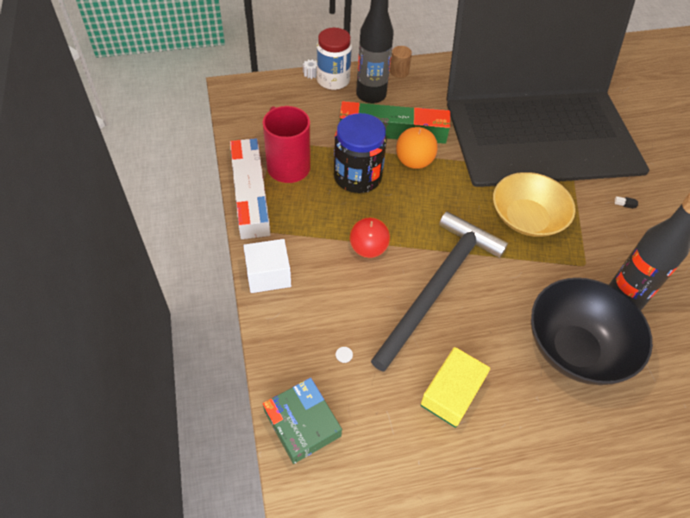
(1) Estimate the distance that separates the laptop at x=540, y=90 and the point at x=530, y=117. Answer in cm. No need to be exact.
Solution: 7
(2) Give the depth of the point at x=556, y=331 relative to the camera. Answer in cm. No need to be exact.
Solution: 91
(3) 60 cm — is the box at x=267, y=265 closer than that to the camera?
Solution: No
(4) the sponge at x=454, y=387 or the laptop at x=540, y=90 nearer to camera
Solution: sponge
(5) What's the camera's distance to the mug at x=287, y=151? Answer in cm. No need to be exact.
Solution: 100
(6) Depth check: which is nearer the camera, the point at x=307, y=440 or the point at x=580, y=323?
Solution: point at x=307, y=440
